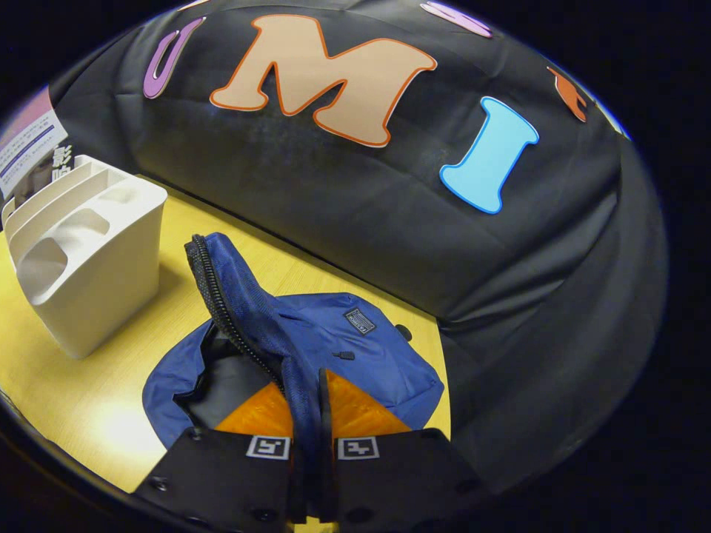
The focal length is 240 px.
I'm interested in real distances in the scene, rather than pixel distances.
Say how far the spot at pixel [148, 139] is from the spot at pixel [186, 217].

Around 28.6 centimetres.

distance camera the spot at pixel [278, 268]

Roughly 52.4 centimetres from the viewpoint.

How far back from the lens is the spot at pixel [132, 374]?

17.9 centimetres.

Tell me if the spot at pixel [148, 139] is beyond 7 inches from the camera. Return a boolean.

True

